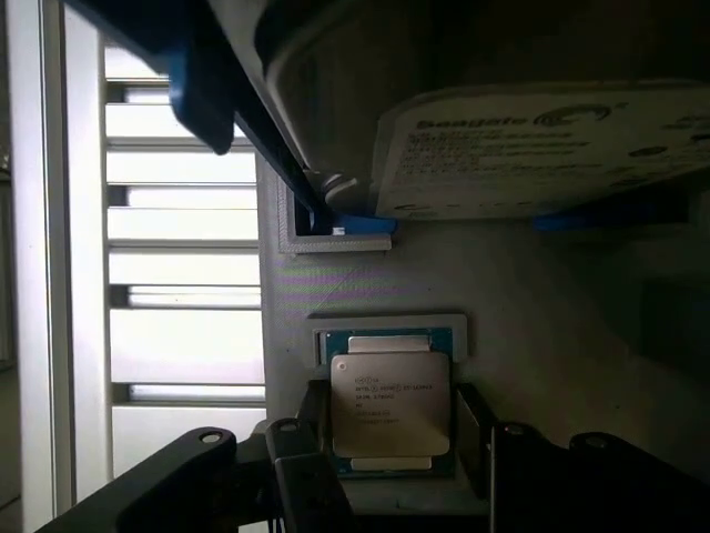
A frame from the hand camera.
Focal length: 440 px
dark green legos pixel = not in the image
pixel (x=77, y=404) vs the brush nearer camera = not in this picture
pixel (x=47, y=320) camera distance = 17cm
farthest of pixel (x=151, y=492) and the cpu = the cpu
